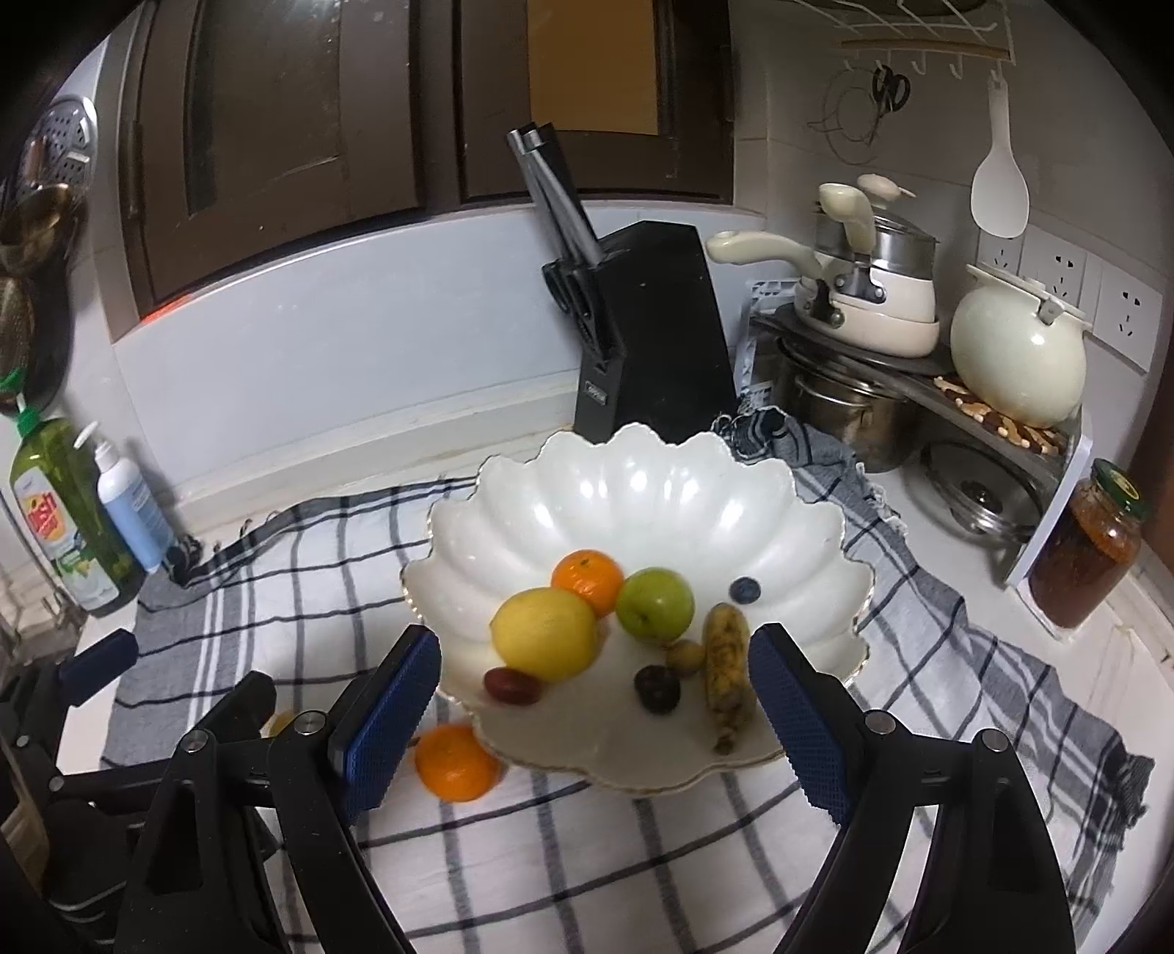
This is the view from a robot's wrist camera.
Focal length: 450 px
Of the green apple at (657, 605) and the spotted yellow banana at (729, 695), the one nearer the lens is the spotted yellow banana.
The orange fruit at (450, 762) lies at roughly 19.6 cm from the camera.
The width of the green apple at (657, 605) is 4.7 cm.
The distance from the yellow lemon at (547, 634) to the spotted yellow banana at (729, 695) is 10.5 cm.
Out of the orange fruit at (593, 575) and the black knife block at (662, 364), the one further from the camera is the black knife block.
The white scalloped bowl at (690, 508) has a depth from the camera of 36.2 cm.
